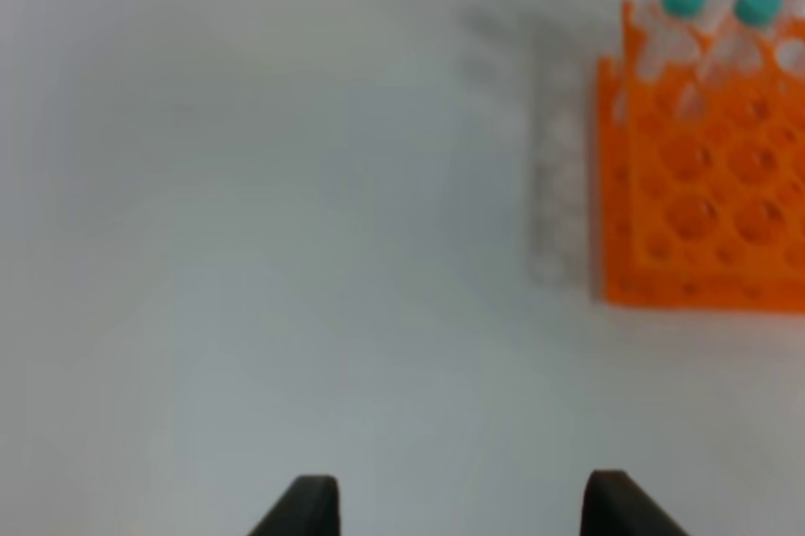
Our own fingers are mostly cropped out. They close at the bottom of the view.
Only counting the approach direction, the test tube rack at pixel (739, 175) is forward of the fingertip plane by 34.8 centimetres.
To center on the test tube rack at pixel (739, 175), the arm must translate right.
